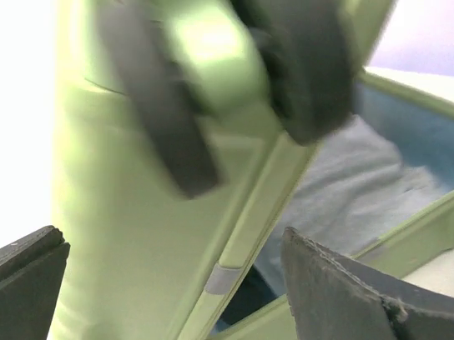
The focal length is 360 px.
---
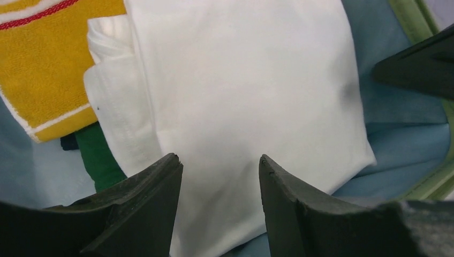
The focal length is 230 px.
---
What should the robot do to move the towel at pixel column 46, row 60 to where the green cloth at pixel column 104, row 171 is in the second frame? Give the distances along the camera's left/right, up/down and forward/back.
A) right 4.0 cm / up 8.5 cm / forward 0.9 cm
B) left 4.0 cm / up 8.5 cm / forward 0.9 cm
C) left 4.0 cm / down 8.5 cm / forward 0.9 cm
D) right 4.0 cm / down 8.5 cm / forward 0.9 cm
D
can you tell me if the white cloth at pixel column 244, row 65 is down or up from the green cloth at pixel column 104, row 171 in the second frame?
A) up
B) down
A
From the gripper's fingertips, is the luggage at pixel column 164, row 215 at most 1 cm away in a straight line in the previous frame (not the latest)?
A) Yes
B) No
B
